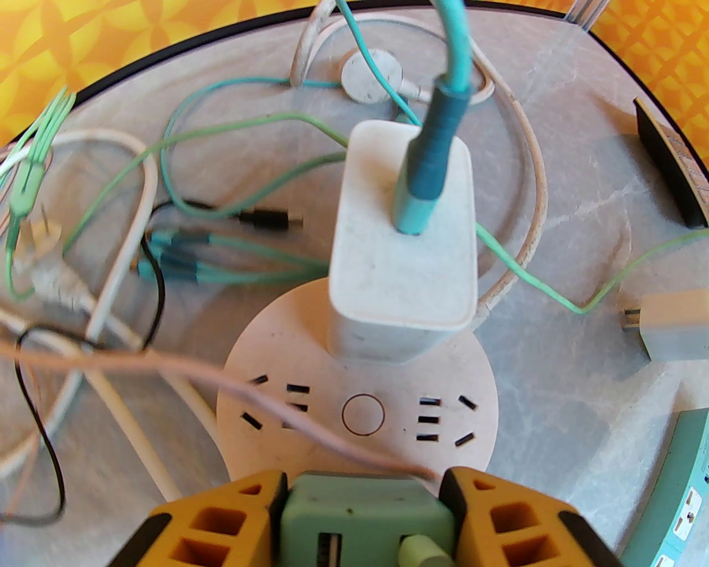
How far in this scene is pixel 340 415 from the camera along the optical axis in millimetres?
120

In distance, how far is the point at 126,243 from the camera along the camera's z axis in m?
0.14

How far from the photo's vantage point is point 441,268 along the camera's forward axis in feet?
0.26

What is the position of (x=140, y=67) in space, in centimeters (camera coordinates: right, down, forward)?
(-16.2, -17.3, 19.9)

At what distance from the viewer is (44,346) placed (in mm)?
131

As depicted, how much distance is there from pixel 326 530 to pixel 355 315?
4.6 cm

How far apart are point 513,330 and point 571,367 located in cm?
4.4

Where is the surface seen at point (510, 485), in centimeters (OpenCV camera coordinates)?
(3.7, 4.5, 7.3)

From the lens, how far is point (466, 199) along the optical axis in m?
0.08

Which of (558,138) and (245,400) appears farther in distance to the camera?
(558,138)

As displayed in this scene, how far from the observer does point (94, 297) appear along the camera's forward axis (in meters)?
0.14

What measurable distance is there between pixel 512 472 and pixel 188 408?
150mm

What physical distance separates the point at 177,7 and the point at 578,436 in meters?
0.39

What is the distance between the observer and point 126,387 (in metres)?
0.14

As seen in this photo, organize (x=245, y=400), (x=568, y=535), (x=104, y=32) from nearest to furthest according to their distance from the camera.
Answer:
(x=568, y=535)
(x=245, y=400)
(x=104, y=32)

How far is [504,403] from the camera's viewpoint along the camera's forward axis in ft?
0.53

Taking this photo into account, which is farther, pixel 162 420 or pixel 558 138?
pixel 558 138

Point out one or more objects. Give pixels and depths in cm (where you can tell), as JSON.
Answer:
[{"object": "thin pink cable", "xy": [267, 403]}, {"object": "white boxy charger", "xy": [401, 266], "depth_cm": 7.7}, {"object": "mint-green square USB charger plug", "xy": [365, 517], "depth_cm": 6.6}, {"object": "teal cable", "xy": [437, 139]}, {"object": "round pale-pink plastic socket hub", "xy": [277, 355], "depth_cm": 12.3}, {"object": "pale-green cable", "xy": [421, 551]}]
